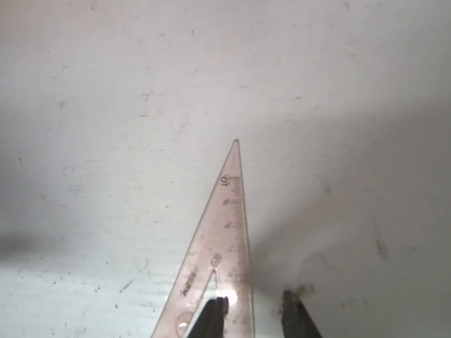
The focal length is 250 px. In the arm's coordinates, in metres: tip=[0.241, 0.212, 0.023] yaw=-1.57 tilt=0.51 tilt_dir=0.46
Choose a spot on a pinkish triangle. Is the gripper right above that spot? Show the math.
Pinkish triangle: pixel (224, 242)
Where the gripper would land: (260, 290)
Offset right in the picture ≈ -0.017 m
Offset up in the picture ≈ 0.019 m
Picture right, in the arm's axes = (cos(yaw), sin(yaw)) = (cos(-1.57), sin(-1.57)) = (0.001, -1.000)
Picture up, in the arm's axes = (-sin(yaw), cos(yaw)) = (1.000, 0.001)
Move = offset right × picture right + offset up × picture up = -0.017 × (0.001, -1.000) + 0.019 × (1.000, 0.001) = (0.019, 0.017) m
Target = tip + move = (0.241, 0.212) + (0.019, 0.017) = (0.260, 0.229) m
Distance to move = √(0.019² + 0.017²) = 0.025 m
Lined up (within 0.02 m)? 0.025 ≥ 0.02, so no
